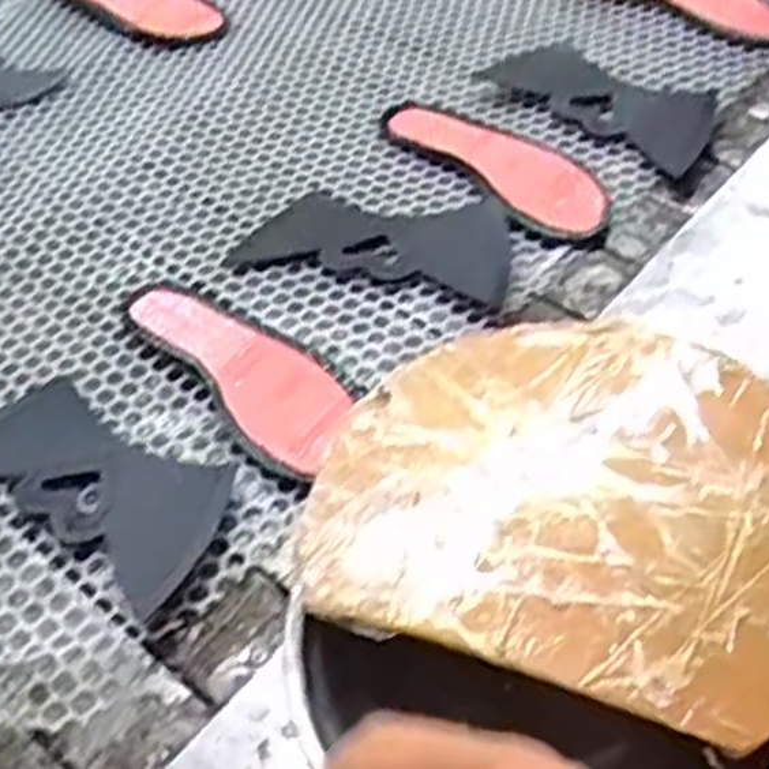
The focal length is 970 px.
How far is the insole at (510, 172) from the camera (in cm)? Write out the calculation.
Edge pixels: (402, 105), (605, 225)
Actual size ≈ 18.6 cm
Apparent size = √((605 − 402)² + (225 − 105)²) = 236 px
Distance from the camera = focal length × actual size ÷ apparent size = 970 × 18.6 ÷ 236 = 76.4 cm
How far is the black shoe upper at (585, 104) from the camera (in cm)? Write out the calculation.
Edge pixels: (509, 55), (701, 154)
Actual size ≈ 18.0 cm
Apparent size = √((701 − 509)² + (154 − 55)²) = 216 px
Distance from the camera = focal length × actual size ÷ apparent size = 970 × 18.0 ÷ 216 = 80.8 cm
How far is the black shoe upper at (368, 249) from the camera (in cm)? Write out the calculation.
Edge pixels: (227, 256), (505, 297)
Actual size ≈ 20.5 cm
Apparent size = √((505 − 227)² + (297 − 256)²) = 281 px
Distance from the camera = focal length × actual size ÷ apparent size = 970 × 20.5 ÷ 281 = 70.8 cm
